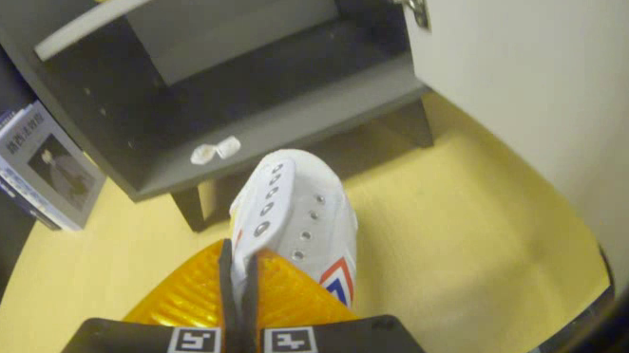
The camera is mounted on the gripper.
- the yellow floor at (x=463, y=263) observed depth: 29.6 centimetres
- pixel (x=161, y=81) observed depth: 45.3 centimetres
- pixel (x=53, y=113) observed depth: 18.7 centimetres
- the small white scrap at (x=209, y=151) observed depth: 31.9 centimetres
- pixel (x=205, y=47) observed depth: 46.0 centimetres
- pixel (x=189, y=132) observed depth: 35.6 centimetres
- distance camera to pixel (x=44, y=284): 37.4 centimetres
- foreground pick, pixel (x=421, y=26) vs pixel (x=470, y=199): pixel (x=421, y=26)
